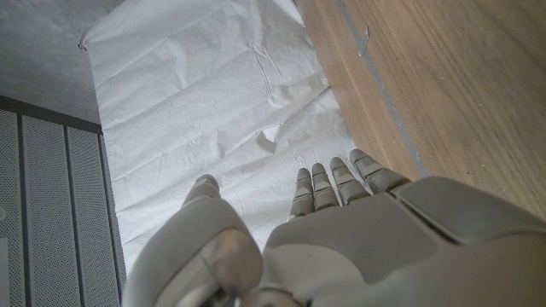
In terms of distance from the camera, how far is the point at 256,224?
570 mm

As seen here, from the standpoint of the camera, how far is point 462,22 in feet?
0.472

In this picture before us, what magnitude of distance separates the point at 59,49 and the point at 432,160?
149.0cm

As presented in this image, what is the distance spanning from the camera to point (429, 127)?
8.66 inches

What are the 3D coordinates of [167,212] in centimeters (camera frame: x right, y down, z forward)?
(-35.7, 15.4, 63.5)

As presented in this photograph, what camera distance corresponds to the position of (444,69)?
0.568ft

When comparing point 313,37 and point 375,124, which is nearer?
point 375,124

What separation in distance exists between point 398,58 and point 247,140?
0.454 meters

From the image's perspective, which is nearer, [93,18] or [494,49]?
[494,49]

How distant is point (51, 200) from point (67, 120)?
52.3 cm

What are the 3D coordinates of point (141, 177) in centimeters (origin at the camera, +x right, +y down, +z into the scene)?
(-48.4, 5.0, 69.0)

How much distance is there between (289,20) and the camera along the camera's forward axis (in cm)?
65.3

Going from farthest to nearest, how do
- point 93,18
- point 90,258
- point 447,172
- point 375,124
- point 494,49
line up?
point 90,258 → point 93,18 → point 375,124 → point 447,172 → point 494,49

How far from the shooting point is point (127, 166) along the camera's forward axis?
2.329 feet

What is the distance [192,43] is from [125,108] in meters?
0.359

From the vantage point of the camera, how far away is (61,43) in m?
0.898

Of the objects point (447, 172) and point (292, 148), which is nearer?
point (447, 172)

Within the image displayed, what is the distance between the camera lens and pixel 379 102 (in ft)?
1.047

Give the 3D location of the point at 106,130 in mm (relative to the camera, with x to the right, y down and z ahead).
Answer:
(-675, -119, 762)

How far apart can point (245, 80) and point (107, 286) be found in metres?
1.452

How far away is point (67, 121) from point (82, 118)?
92 mm

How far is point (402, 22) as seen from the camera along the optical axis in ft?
0.668

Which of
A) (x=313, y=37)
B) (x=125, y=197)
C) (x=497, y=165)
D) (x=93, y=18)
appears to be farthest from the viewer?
(x=93, y=18)
